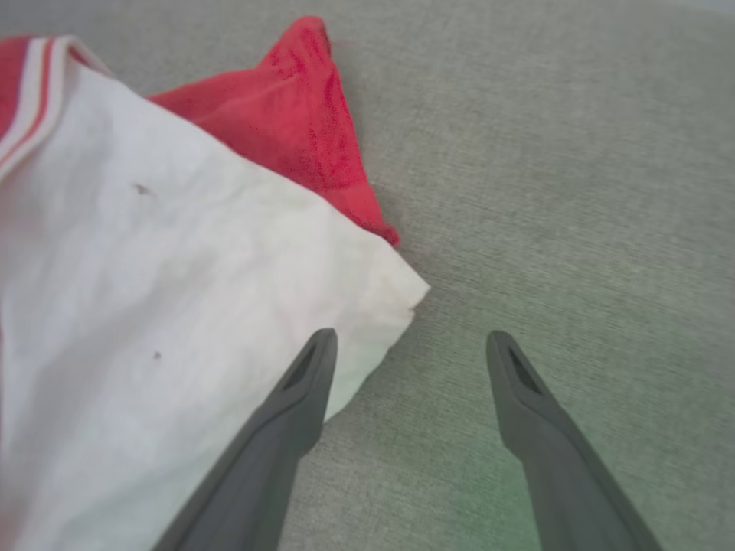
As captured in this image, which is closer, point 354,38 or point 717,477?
point 717,477

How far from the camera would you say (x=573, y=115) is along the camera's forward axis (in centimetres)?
16.0

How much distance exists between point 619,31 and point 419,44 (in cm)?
9.7

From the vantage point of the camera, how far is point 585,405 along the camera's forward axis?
0.441ft

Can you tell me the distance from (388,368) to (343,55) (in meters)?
0.148

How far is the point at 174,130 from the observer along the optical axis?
145 millimetres

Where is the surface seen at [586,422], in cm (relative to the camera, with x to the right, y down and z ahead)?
(8.2, 5.5, 13.3)

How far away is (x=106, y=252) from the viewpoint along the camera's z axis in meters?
0.147

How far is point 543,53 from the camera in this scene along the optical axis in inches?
6.65

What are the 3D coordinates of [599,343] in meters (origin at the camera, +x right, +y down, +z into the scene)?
(0.090, 0.027, 0.138)

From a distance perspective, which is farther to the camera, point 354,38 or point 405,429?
point 354,38

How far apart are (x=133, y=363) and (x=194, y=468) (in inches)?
1.71

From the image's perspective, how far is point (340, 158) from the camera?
15.5 centimetres

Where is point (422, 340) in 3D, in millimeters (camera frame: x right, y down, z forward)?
(21, 25, 146)

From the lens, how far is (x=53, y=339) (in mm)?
140

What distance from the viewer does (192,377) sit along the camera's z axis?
0.455 ft

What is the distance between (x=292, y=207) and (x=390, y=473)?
0.344ft

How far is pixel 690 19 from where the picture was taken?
0.164 m

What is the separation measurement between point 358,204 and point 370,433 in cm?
9.0

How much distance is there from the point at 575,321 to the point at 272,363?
0.378 feet

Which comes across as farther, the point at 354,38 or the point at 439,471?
the point at 354,38
